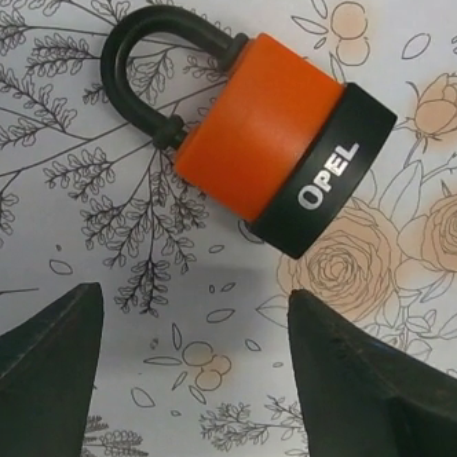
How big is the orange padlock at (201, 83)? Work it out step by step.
Physical span ≈ 7.2 cm
Opposite edges: (118, 23), (352, 193)
Span in pixels = √((352 − 118)² + (193 − 23)²) = 289 px
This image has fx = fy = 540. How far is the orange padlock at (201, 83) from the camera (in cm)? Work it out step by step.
Depth = focal length × physical span ÷ span in pixels = 540 × 7.2 ÷ 289 = 13.5 cm
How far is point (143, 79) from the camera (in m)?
0.147
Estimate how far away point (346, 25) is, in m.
0.149
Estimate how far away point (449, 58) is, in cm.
15.5
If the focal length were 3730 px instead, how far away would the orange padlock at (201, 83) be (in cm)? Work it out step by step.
Depth = focal length × physical span ÷ span in pixels = 3730 × 7.2 ÷ 289 = 92.9 cm
